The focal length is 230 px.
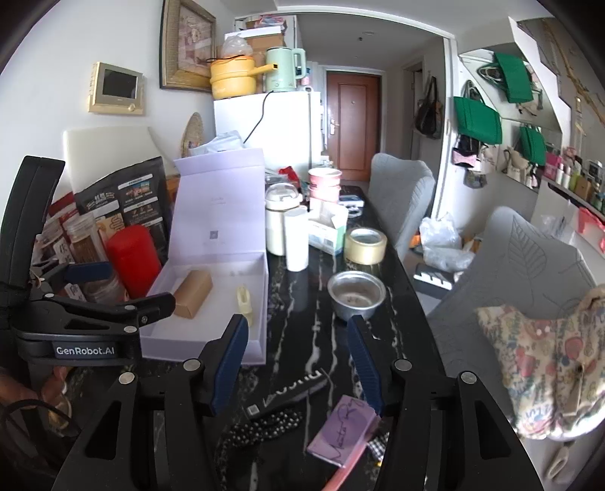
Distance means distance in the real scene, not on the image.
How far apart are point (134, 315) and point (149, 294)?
31.8 cm

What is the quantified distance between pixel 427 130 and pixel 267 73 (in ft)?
5.195

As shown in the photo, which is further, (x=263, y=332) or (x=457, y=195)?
(x=457, y=195)

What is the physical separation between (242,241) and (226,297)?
11.9 cm

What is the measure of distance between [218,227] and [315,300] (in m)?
0.255

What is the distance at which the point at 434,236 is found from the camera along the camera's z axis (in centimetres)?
174.0

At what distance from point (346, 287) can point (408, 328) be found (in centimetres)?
14.0

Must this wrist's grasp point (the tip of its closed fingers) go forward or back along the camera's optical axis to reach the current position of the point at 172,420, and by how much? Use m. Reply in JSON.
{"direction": "back", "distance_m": 0.081}

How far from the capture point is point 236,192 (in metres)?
0.508

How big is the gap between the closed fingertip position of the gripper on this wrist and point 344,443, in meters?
0.192

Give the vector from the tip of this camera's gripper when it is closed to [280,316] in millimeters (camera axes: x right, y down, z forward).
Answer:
(-32, 68, 275)

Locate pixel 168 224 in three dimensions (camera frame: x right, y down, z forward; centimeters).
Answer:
(-30.2, -7.9, 48.1)

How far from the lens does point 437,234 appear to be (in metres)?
1.738

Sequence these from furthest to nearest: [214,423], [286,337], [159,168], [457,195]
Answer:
[457,195] → [159,168] → [286,337] → [214,423]

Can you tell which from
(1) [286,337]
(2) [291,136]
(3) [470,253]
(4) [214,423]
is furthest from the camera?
(3) [470,253]

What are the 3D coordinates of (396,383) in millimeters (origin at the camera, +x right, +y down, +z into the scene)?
(36, 45, 70)

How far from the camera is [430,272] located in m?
1.488

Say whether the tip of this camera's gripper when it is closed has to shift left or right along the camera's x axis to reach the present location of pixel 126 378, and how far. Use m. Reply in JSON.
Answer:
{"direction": "left", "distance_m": 0.064}

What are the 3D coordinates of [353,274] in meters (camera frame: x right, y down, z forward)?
(0.103, 0.030, 0.419)

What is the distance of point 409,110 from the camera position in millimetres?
2341

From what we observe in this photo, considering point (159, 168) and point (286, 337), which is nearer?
point (286, 337)

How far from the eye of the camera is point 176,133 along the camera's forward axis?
75.7 cm

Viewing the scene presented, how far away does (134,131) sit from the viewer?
0.515 meters

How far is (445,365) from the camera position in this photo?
410 mm

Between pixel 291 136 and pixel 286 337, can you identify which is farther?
pixel 291 136

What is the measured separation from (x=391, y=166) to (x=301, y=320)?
2.287 feet

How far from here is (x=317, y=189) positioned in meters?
0.571
